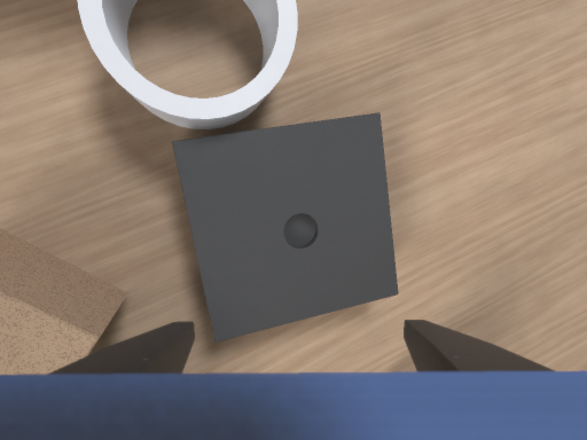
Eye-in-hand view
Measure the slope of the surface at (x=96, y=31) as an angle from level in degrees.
0
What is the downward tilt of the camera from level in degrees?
74
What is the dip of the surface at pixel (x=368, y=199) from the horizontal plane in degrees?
0
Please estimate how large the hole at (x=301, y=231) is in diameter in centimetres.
2
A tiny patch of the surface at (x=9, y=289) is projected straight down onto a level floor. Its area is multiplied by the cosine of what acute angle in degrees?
89
